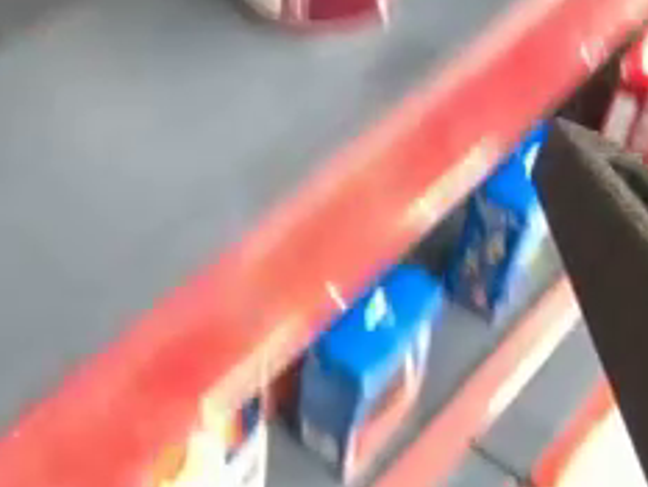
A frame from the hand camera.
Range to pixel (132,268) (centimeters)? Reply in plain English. Pixel (132,268) lies at roughly 27.5 cm from the camera.
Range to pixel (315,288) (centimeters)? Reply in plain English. Pixel (315,288) lies at roughly 32.5 cm from the camera.
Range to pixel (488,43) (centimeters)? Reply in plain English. Pixel (488,43) lies at roughly 39.4 cm from the camera.
